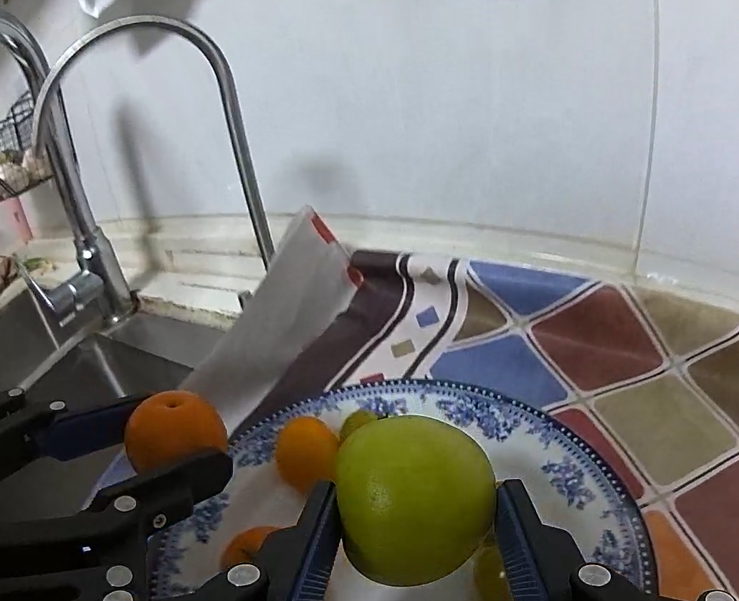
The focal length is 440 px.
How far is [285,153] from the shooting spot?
0.350 m

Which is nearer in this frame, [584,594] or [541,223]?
[584,594]

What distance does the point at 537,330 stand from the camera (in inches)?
10.93

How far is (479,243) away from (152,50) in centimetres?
37.1

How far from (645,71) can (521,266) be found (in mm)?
153

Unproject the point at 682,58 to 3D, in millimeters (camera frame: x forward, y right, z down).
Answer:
(175, 166, -147)

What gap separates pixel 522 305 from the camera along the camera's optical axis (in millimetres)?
278

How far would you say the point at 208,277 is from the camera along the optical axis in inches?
17.65

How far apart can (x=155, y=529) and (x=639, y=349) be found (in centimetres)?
27.5

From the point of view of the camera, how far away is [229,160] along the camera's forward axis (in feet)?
1.259

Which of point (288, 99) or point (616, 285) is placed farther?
point (288, 99)

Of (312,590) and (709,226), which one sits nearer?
(312,590)

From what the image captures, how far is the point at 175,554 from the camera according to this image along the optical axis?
0.166 metres

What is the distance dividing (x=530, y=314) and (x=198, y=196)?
1.129 feet

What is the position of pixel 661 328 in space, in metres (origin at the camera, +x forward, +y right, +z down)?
(0.232, 0.181, 0.012)

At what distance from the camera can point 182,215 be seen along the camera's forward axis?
457 millimetres

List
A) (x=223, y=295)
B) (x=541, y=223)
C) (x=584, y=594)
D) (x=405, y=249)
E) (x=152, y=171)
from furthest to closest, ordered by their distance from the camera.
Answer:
1. (x=152, y=171)
2. (x=223, y=295)
3. (x=405, y=249)
4. (x=541, y=223)
5. (x=584, y=594)

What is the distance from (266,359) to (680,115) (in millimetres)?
295

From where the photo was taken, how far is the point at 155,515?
11.0cm

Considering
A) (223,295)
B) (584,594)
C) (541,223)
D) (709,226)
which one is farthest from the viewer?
(223,295)

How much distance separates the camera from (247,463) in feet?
0.694

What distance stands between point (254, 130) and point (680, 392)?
0.375 meters

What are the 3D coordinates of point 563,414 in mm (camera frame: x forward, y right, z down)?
(220, 106, 61)
